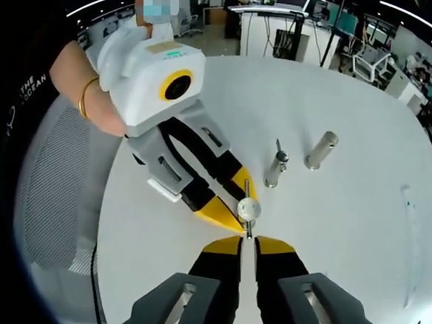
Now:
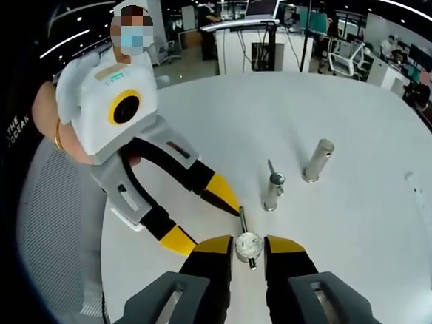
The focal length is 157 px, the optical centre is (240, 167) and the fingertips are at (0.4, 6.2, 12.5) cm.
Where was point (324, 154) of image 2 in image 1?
[328, 145]
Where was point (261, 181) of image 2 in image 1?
[266, 160]
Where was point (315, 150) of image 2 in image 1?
[320, 140]
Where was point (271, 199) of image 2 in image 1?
[274, 175]
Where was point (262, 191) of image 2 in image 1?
[266, 168]
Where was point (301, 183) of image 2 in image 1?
[302, 168]
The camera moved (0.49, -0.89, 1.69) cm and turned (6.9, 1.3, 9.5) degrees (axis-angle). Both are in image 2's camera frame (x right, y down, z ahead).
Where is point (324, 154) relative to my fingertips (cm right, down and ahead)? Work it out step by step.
Same point in image 1: (328, 145)
Lens distortion: too large to triangulate
Estimated depth ≈ 15.3 cm
Right of the camera ≈ 9.2 cm
Down from the camera ≈ -1.3 cm
Offset = (right, down, depth) - fingertips = (9.2, -1.3, 15.3) - (0.4, 6.2, 12.5) = (8.8, -7.5, 2.8) cm
Between the fingers? no
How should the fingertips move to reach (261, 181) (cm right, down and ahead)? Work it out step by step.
Same point in image 1: (266, 160)
Lens distortion: small
With the camera's turn undone = (266, 160) rotated by (-6.9, -1.3, -9.5) degrees = (262, 175)
Disparity in y = 175 - 181 = -6 px, too small to triangulate
Estimated depth ≈ 20.3 cm
Right of the camera = (x - centre x) · depth / focal length = (261 - 240) · 20.3 / 157 = 2.7 cm
Down from the camera = (y - centre y) · depth / focal length = (181 - 167) · 20.3 / 157 = 1.8 cm
Offset = (right, down, depth) - fingertips = (2.7, 1.8, 20.3) - (0.4, 6.2, 12.5) = (2.3, -4.4, 7.8) cm
Between the fingers? no
